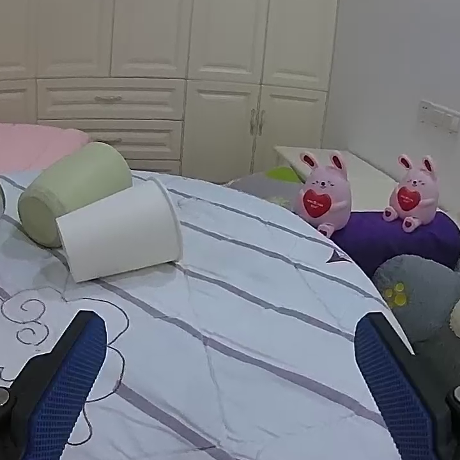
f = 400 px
How wide do my fingers need to spread to hold the white paper cup @ <131, 229>? Use mm. Leave out the unit.
=> 59
Give the true size of the white paper cup @ <131, 229> along its longest axis. Use mm. Leave out the unit.
=> 88
Need the closer of the green cup @ <95, 171> and the white paper cup @ <131, 229> to the camera.
=> white paper cup
Taking depth into account, what's the distance between the green cup @ <95, 171> and the white paper cup @ <131, 229>? Use mm. Leave out the unit.
=> 105
